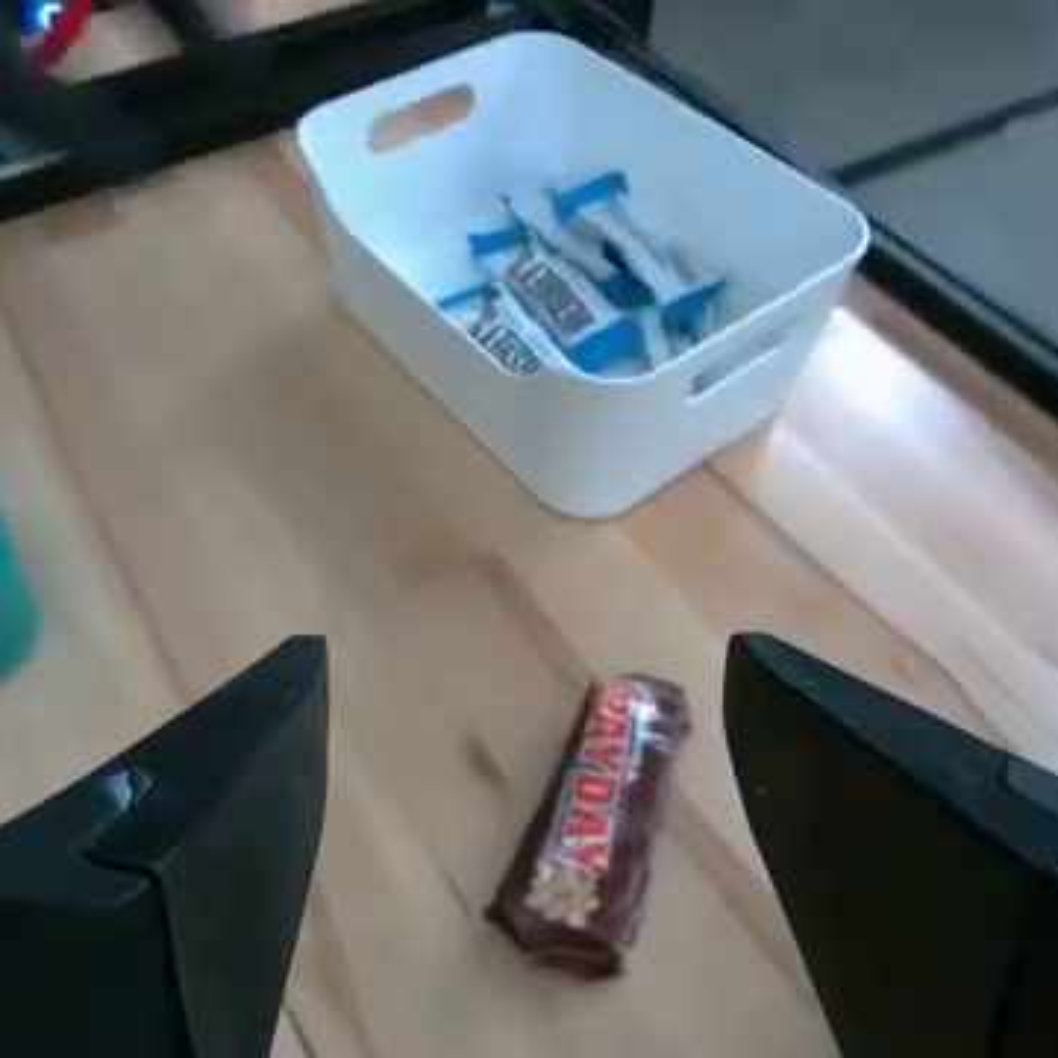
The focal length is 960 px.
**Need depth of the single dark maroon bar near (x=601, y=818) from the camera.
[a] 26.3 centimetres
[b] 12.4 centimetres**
[a] 26.3 centimetres

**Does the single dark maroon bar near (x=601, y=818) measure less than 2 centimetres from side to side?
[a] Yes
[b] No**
[b] No

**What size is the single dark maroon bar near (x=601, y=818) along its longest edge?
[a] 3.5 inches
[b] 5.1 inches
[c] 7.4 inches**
[a] 3.5 inches

